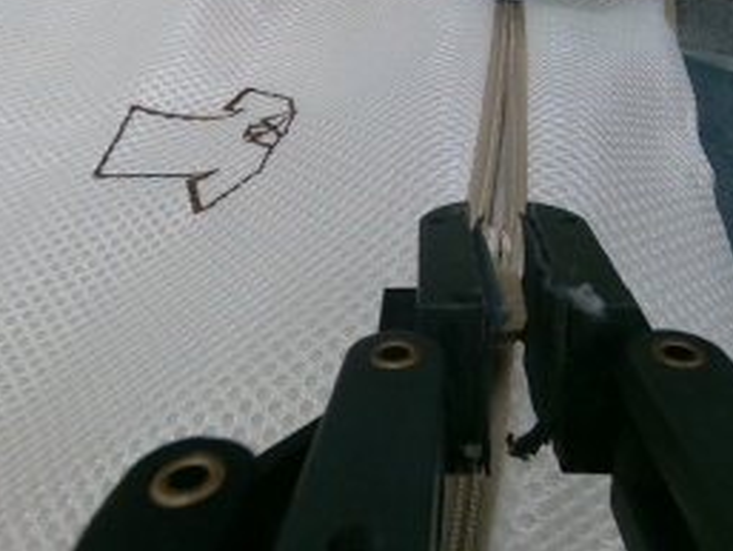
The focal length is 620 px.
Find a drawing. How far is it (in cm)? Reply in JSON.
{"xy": [201, 149], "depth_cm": 21.8}
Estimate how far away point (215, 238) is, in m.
0.198
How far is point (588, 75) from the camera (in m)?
0.253
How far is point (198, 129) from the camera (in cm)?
22.3
